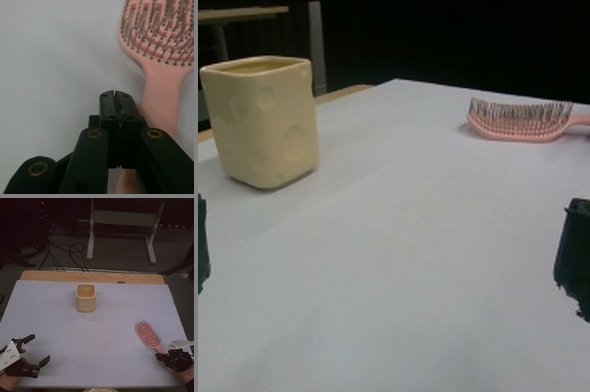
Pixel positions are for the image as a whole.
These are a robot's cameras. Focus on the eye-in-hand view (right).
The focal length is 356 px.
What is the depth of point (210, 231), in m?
0.287
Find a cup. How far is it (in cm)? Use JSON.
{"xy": [262, 118], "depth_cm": 30.0}
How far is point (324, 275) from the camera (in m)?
0.238
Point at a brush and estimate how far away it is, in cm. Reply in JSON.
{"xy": [525, 121], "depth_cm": 42.9}
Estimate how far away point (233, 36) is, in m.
1.822
